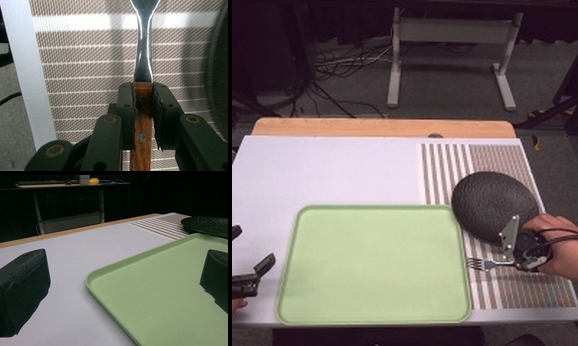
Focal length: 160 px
For the brown handle near (x=142, y=107) and the surface at (x=75, y=21), which is farther from the camera? The surface at (x=75, y=21)
Estimate depth: the surface at (x=47, y=63). A rough figure will do. Around 13 centimeters
how far is the surface at (x=169, y=47) from the brown handle near (x=142, y=107) in real life
A rough figure will do. Around 6 centimeters
Estimate depth: the surface at (x=169, y=47). A rough figure will do. Around 12 centimeters
